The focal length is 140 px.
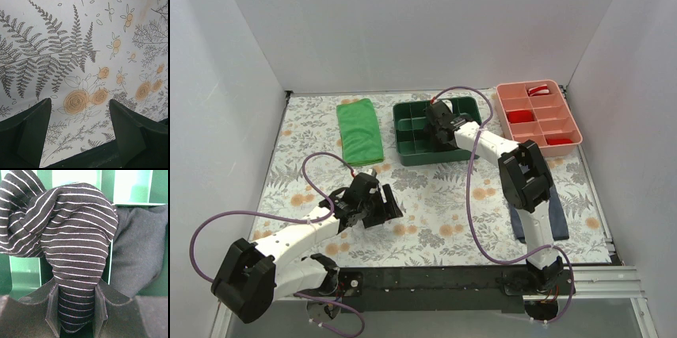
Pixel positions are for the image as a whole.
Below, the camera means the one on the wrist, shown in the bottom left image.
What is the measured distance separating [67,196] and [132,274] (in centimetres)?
9.3

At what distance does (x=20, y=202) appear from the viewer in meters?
0.09

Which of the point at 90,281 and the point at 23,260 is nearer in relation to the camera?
the point at 90,281

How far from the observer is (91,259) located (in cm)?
9.7

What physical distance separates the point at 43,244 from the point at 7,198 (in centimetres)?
3.8

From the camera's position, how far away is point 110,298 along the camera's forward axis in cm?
7.4

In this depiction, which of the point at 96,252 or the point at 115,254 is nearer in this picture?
the point at 96,252

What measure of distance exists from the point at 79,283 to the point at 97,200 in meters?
0.06

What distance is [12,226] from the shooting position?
90 mm

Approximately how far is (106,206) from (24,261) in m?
0.14

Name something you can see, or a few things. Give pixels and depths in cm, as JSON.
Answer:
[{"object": "underwear", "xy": [71, 240], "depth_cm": 9.6}]

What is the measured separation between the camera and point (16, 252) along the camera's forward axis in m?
0.10

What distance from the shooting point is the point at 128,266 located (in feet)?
0.44

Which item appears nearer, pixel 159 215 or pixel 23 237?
pixel 23 237

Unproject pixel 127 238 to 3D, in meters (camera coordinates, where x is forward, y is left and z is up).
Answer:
(0.138, -0.043, 0.015)

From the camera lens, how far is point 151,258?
134 mm

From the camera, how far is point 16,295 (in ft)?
0.58

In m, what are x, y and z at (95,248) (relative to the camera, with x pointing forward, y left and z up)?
(0.098, -0.008, 0.004)
